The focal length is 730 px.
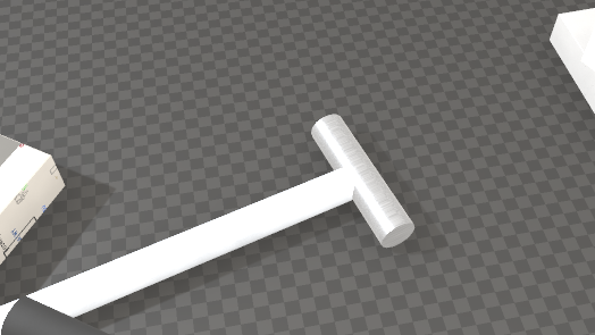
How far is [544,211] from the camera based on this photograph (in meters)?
0.537

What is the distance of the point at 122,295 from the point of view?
19.32 inches

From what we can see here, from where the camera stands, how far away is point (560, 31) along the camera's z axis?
2.037ft

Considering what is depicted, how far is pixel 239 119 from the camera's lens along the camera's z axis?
0.594m

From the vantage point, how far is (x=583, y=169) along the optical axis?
55.9 centimetres

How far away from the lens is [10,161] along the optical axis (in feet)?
1.715

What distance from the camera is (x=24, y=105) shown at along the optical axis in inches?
23.86

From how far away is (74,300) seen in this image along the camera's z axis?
1.563 ft
